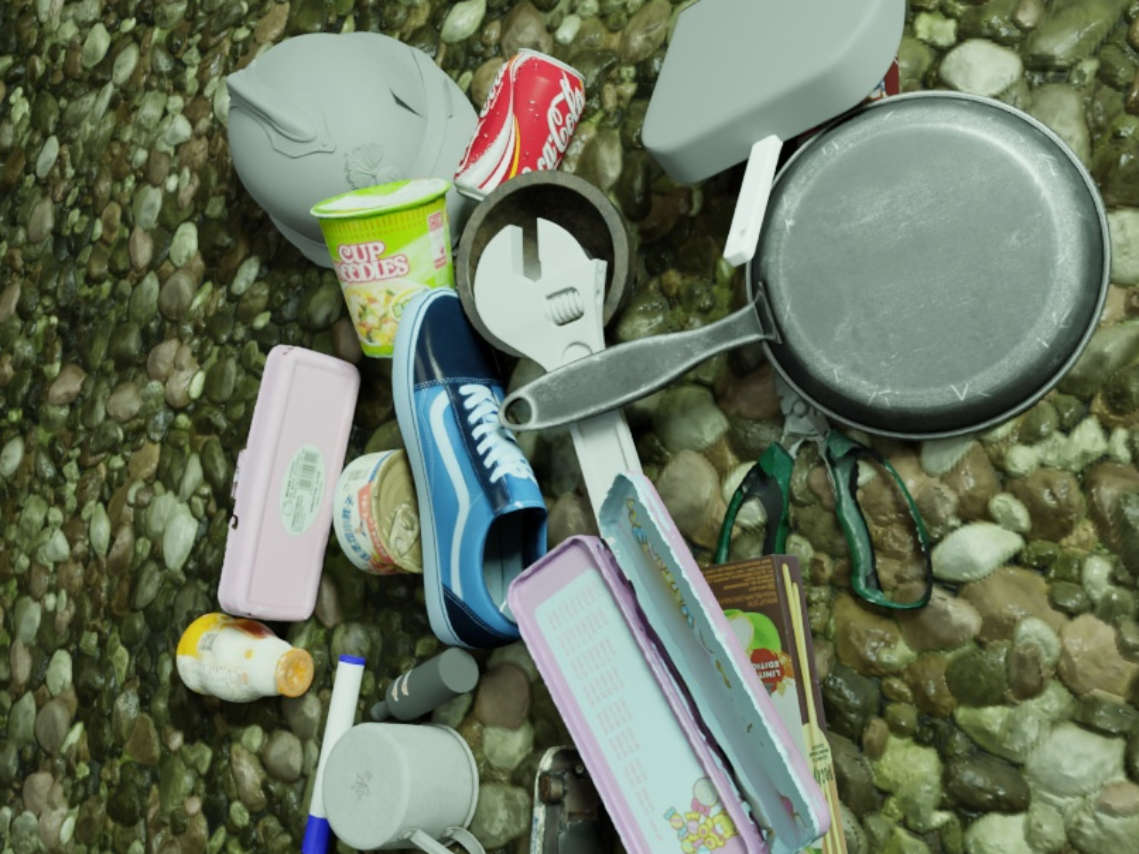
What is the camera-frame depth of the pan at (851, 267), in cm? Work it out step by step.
Edges: (504, 417), (1101, 201)
Physical size across the view ~ 35.5 cm
Size in the image = sqrt((1101 - 504)**2 + (417 - 201)**2) = 635 px
Focal length ~ 1300 px
Depth = focal length * physical size / size in the image = 1300 * 35.5 / 635 = 72.7 cm
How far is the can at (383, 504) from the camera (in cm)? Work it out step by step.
Edges: (379, 451), (379, 574)
Physical size across the view ~ 8.4 cm
Size in the image = 574 - 451 = 123 px
Depth = focal length * physical size / size in the image = 1300 * 8.4 / 123 = 88.8 cm
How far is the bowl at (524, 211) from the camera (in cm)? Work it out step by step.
Edges: (519, 175), (518, 356)
Physical size across the view ~ 11.9 cm
Size in the image = sqrt((519 - 518)**2 + (356 - 175)**2) = 181 px
Depth = focal length * physical size / size in the image = 1300 * 11.9 / 181 = 85.5 cm
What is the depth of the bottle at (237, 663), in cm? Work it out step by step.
Edges: (177, 645), (313, 679)
Physical size across the view ~ 10.5 cm
Size in the image = sqrt((313 - 177)**2 + (679 - 645)**2) = 140 px
Depth = focal length * physical size / size in the image = 1300 * 10.5 / 140 = 97.5 cm
